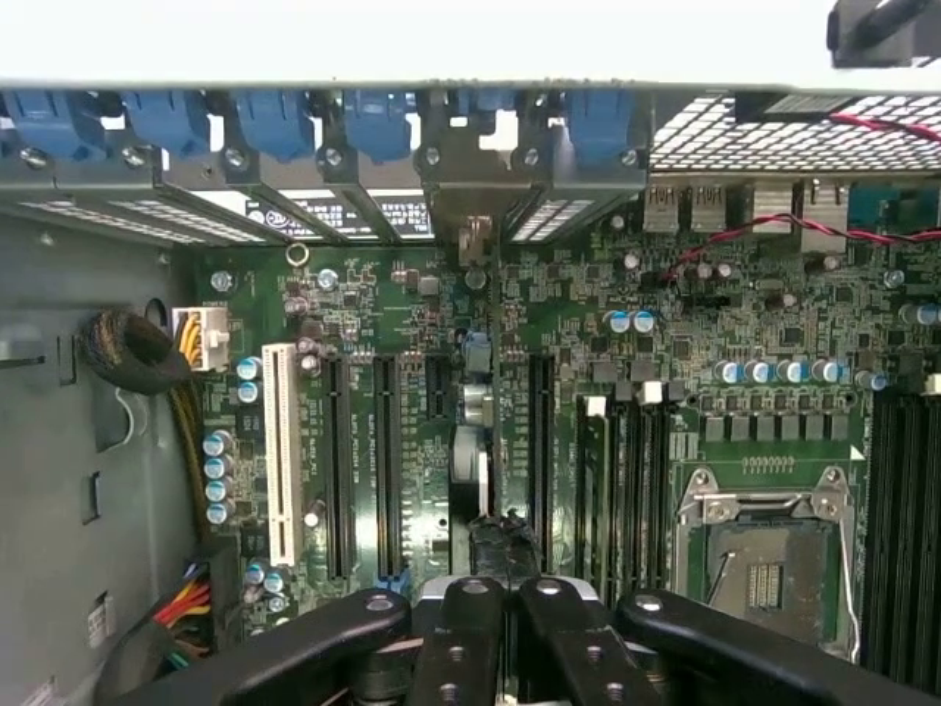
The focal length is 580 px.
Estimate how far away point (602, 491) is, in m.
0.23
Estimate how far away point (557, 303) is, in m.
0.23
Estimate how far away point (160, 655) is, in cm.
18.4
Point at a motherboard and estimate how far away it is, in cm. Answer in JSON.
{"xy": [665, 415], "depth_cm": 22.9}
